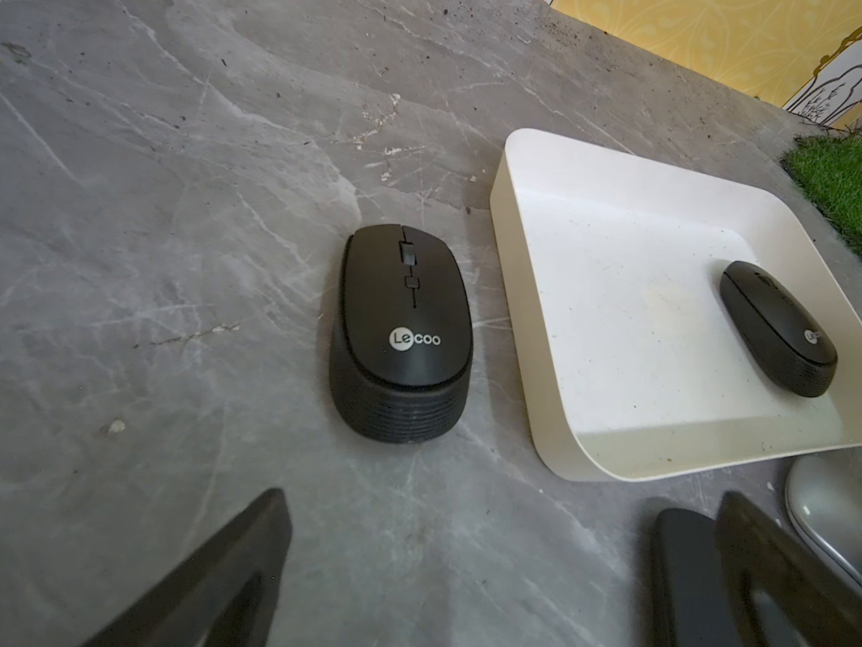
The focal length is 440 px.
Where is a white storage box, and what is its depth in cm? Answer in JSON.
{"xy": [624, 232], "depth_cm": 32.2}
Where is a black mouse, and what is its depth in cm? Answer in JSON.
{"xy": [788, 343], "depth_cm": 28.7}
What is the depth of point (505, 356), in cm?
22.4
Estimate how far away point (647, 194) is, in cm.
32.9
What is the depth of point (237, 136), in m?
0.226
